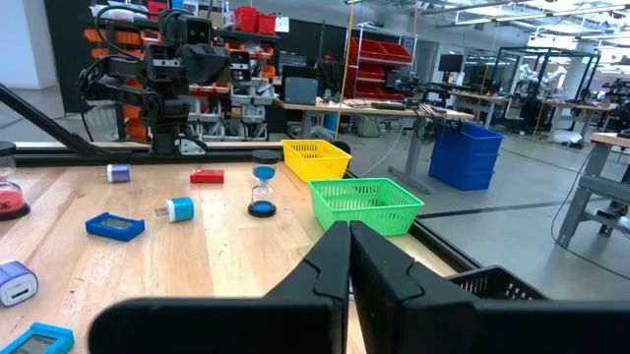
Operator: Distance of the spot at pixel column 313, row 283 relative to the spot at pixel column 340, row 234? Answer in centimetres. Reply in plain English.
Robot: The segment joining the spot at pixel column 340, row 234 and the spot at pixel column 313, row 283 has a length of 3.0 centimetres.
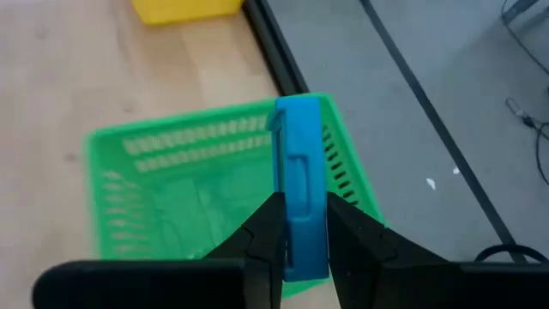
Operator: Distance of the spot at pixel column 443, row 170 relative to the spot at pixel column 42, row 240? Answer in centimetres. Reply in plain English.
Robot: The segment joining the spot at pixel column 42, row 240 and the spot at pixel column 443, row 170 has a length of 137.1 centimetres.
